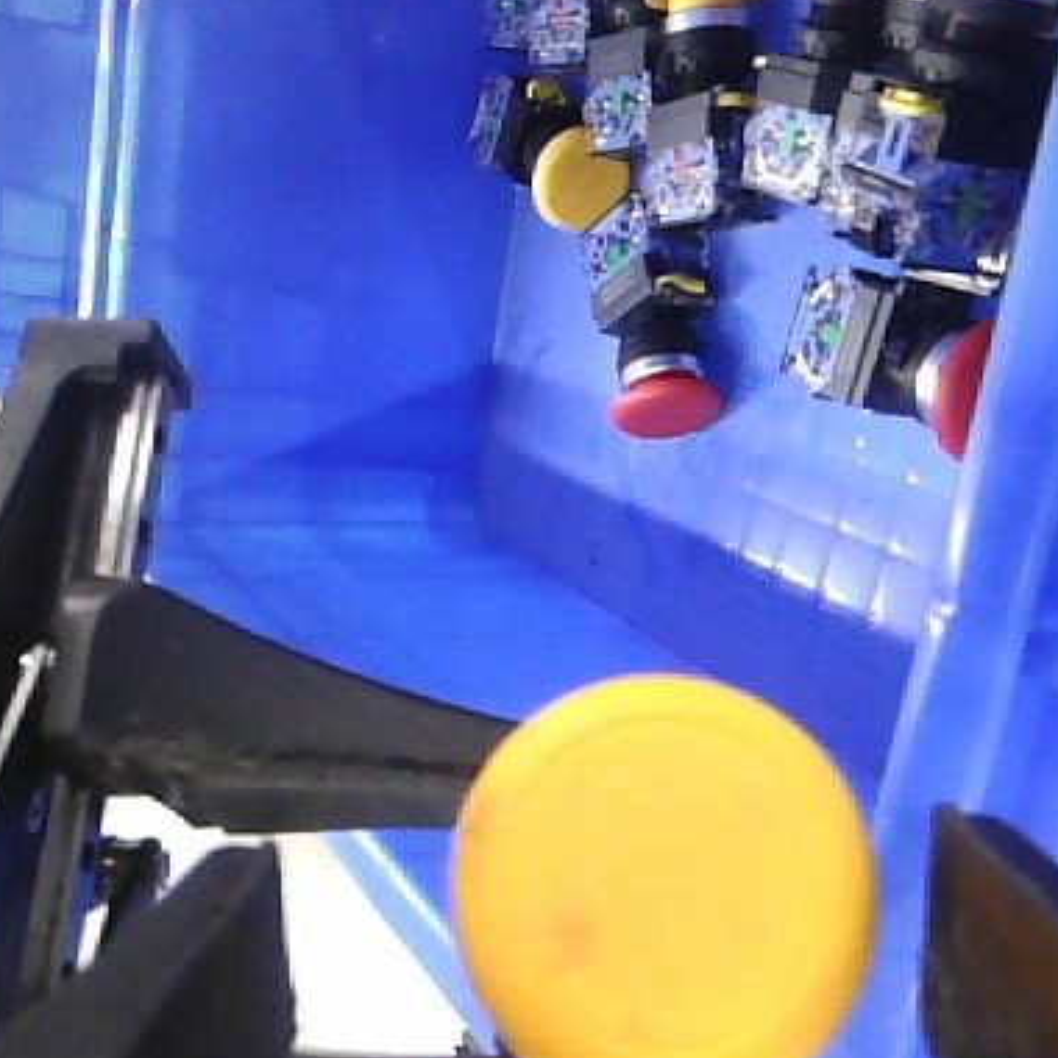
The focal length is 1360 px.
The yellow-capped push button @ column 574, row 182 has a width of 3.0cm.
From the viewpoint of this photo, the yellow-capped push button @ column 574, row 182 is 46.4cm away.
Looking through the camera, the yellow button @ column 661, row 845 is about 11.7cm away.
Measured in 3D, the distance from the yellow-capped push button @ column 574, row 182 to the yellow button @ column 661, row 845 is 37.9cm.
